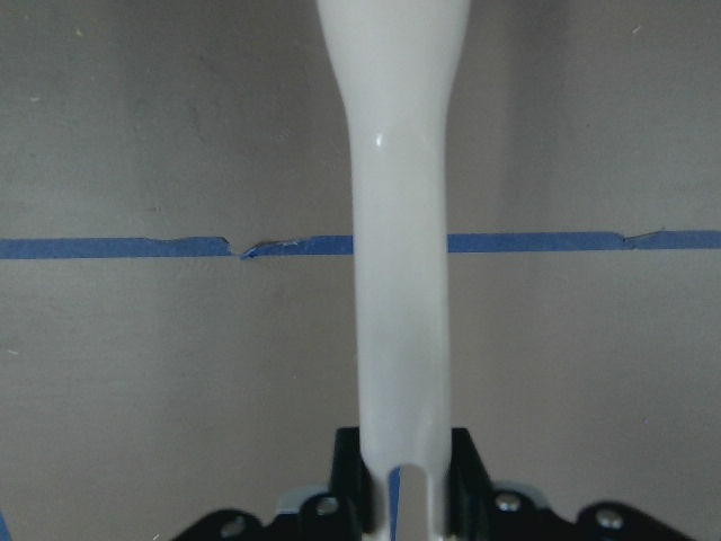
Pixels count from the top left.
Q1. In terms of depth, which comes first from the camera: pixel (572, 105) or pixel (491, 334)? Tell me briefly.
A1. From the camera's viewpoint, the closer of pixel (572, 105) and pixel (491, 334) is pixel (572, 105).

Q2. Distance of pixel (301, 253) from the lens? Tell me briefly.
A2. Pixel (301, 253) sits 25.1 centimeters from the camera.

Q3. Please report the distance between the lens and pixel (46, 435). Tell me briefly.
A3. The camera is separated from pixel (46, 435) by 28.8 centimeters.

